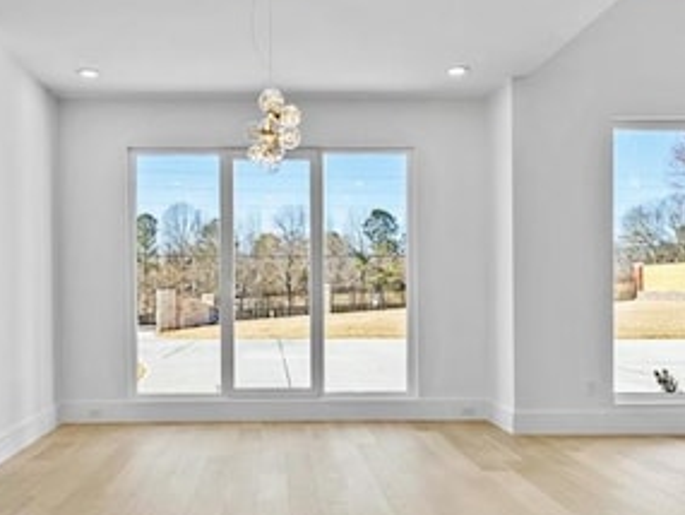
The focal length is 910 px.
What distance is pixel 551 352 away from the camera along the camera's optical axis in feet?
24.0

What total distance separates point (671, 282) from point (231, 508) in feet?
14.4

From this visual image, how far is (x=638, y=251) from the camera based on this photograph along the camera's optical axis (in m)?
7.48

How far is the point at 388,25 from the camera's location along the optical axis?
5.83 m

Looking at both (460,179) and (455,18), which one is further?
(460,179)

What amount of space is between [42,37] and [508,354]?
4255 mm

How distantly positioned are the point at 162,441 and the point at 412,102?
11.9 feet

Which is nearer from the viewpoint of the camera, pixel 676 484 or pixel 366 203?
pixel 676 484

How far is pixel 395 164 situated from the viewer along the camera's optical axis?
26.7 ft

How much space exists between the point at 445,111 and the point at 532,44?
70.6 inches

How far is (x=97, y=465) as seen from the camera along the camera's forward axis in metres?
5.88

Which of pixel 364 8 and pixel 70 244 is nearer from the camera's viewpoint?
pixel 364 8

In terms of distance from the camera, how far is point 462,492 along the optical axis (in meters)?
5.22

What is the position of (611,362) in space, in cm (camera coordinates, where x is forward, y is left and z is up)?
(736, -211, -83)

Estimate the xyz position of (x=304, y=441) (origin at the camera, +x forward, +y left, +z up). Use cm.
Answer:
(684, 30, -139)

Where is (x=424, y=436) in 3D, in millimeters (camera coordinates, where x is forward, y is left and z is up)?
(7119, -627, -1398)

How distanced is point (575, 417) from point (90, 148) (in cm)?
461

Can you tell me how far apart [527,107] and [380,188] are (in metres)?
1.44

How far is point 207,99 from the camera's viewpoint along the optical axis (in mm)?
7907

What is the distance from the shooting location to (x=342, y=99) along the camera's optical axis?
317 inches

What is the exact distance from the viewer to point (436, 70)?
7.09m
